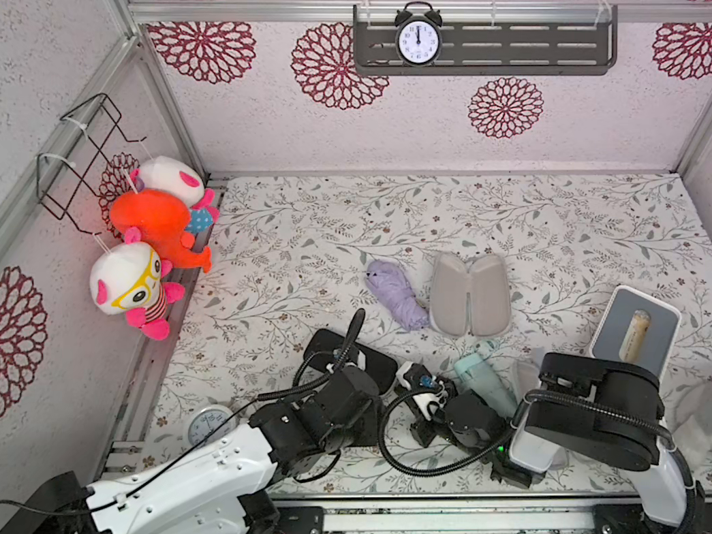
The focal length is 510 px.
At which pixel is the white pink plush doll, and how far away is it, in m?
(170, 177), 0.963 m
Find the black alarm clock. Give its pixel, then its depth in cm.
(418, 42), 92.1 cm
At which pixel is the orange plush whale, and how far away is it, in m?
(148, 214), 0.911 m
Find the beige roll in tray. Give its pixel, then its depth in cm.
(637, 332), 94.7 cm
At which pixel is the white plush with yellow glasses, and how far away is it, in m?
(126, 277), 0.813 m
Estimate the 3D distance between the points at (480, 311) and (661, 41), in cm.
65.5
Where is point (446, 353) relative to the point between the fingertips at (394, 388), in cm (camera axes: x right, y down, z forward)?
9.4, -4.7, 5.4
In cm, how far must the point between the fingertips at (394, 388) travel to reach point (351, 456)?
12.9
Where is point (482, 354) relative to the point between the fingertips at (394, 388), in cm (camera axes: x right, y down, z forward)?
16.0, -4.8, 4.5
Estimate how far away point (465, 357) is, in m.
0.928
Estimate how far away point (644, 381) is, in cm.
53.4
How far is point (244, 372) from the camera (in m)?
0.924
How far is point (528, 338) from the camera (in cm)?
96.6
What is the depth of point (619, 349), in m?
0.901
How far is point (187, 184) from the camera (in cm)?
96.3
